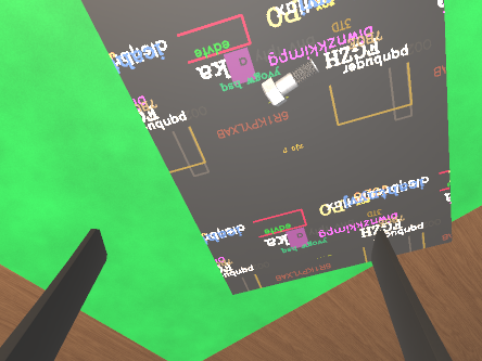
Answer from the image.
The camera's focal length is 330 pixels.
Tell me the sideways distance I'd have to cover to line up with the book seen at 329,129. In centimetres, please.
Close to 5 centimetres right.
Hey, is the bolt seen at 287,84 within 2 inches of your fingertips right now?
No
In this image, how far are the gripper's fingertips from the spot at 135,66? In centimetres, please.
I'd put it at 10 centimetres.
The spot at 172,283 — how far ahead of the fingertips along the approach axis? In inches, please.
Estimated 4 inches.
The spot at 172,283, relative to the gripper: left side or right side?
Left for the spot at 172,283.
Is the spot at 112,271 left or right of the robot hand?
Easy: left.
